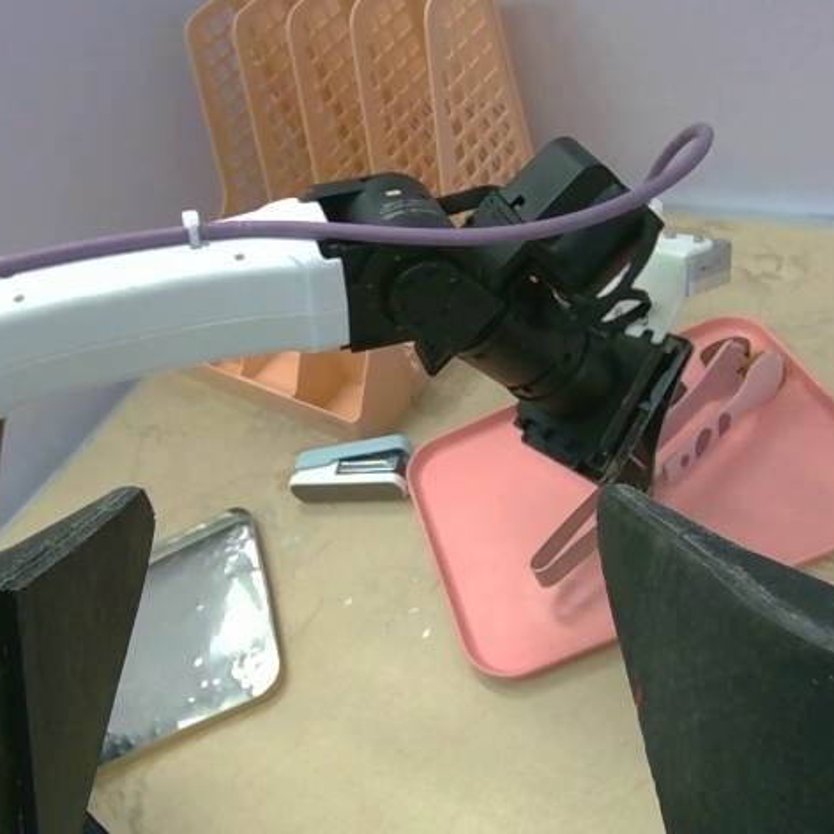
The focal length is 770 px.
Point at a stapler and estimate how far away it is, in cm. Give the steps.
Position in the image: (352, 470)
Endpoints: (350, 442), (350, 500)
Apparent size = 500 - 442 = 58 px
True size ≈ 4.9 cm
Distance from the camera = focal length × true size / apparent size = 770 × 4.9 / 58 = 65.1 cm
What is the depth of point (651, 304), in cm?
43.8
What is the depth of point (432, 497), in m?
0.622
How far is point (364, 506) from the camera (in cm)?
64.2
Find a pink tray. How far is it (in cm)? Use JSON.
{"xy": [799, 488], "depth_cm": 51.4}
